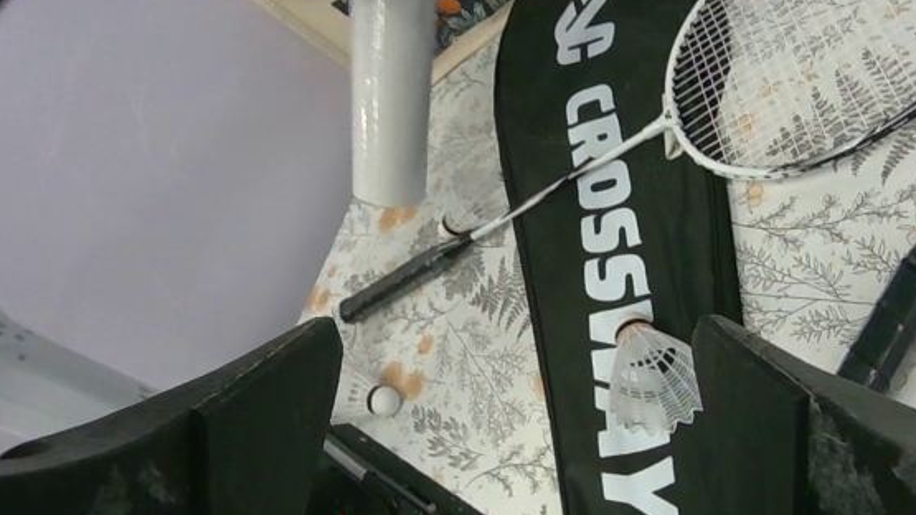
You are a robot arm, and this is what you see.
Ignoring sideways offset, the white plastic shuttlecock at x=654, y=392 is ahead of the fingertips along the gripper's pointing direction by 11.3 cm.
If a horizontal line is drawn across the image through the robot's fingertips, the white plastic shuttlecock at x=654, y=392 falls below it.
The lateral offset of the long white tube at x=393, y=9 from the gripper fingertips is 9.1 cm left.
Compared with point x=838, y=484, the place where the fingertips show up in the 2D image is higher.
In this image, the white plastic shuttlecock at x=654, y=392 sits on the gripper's right.
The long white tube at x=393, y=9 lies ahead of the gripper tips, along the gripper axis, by 36.8 cm.
